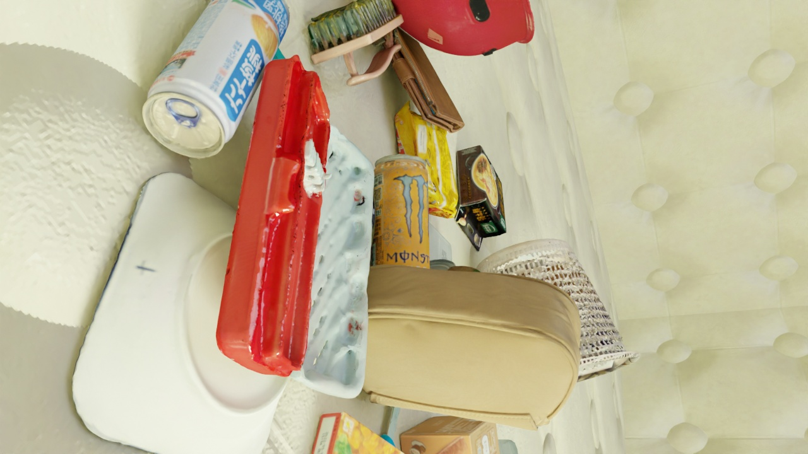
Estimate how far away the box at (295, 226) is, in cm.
39.6
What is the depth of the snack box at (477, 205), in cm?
91.1
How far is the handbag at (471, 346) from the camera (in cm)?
49.7
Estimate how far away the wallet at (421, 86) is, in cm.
70.3
